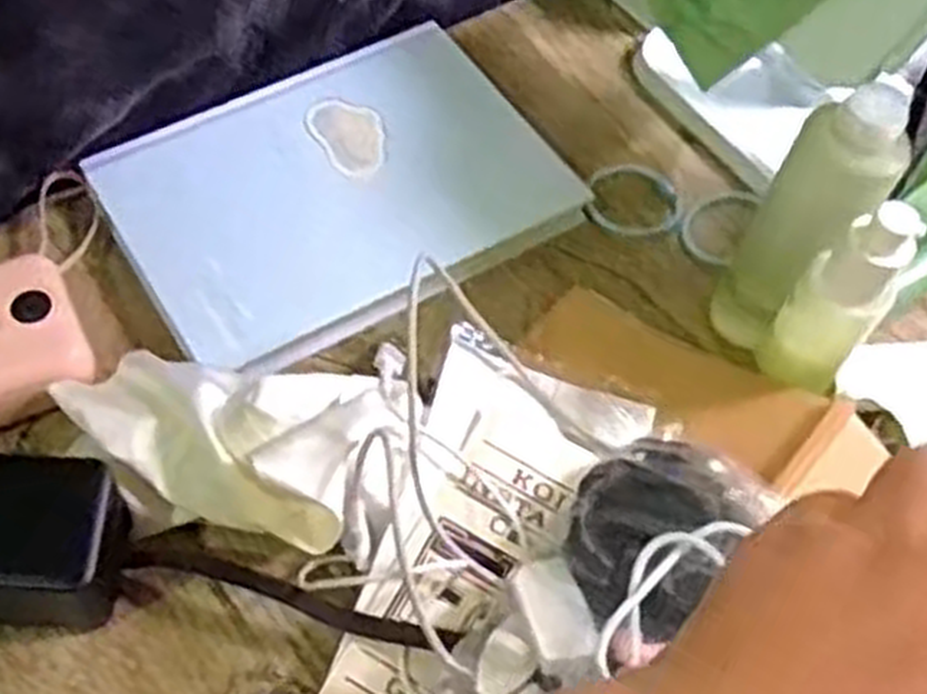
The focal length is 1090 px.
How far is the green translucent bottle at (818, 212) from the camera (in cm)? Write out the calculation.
Opposite edges: (894, 88), (723, 337)
Real span ≈ 12.4 cm
Span in pixels = √((894 − 723)² + (337 − 88)²) = 302 px
Distance = focal length × real span ÷ span in pixels = 1090 × 12.4 ÷ 302 = 44.8 cm
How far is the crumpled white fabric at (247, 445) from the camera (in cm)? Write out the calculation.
Opposite edges: (49, 392), (405, 445)
Real span ≈ 14.4 cm
Span in pixels = √((405 − 49)² + (445 − 392)²) = 360 px
Distance = focal length × real span ÷ span in pixels = 1090 × 14.4 ÷ 360 = 43.6 cm
